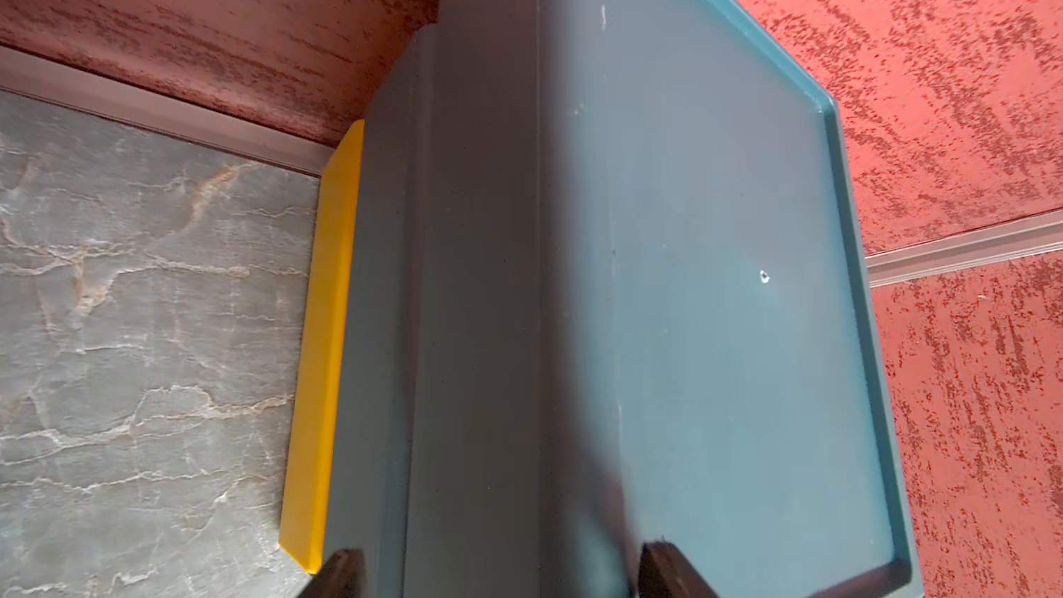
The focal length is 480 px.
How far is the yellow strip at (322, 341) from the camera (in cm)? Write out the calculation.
Actual span ≈ 19.9 cm
Endpoints: (299, 563), (344, 137)
Apparent span = √((344 - 299)² + (563 - 137)²) = 428 px
Depth = focal length × actual span / apparent span = 480 × 19.9 / 428 = 22.3 cm
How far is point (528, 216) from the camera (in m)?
0.110
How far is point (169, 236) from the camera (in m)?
0.251
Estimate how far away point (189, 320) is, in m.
0.249
